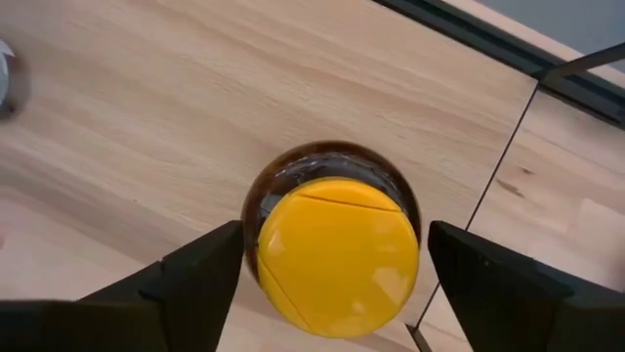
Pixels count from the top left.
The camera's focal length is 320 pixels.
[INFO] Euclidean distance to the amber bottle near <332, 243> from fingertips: 2 centimeters
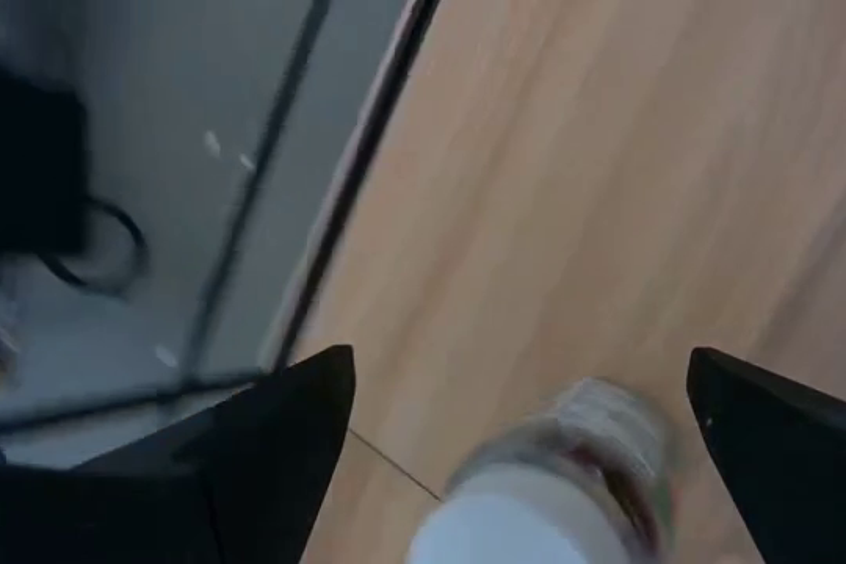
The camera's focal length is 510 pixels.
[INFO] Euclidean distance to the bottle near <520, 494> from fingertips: 3 centimeters
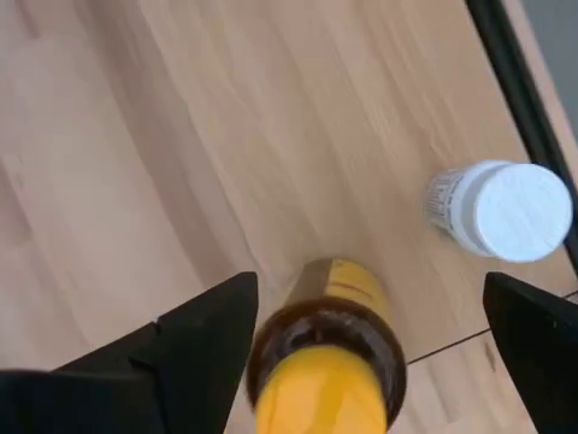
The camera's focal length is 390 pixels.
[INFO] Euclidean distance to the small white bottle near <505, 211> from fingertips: 9 centimeters
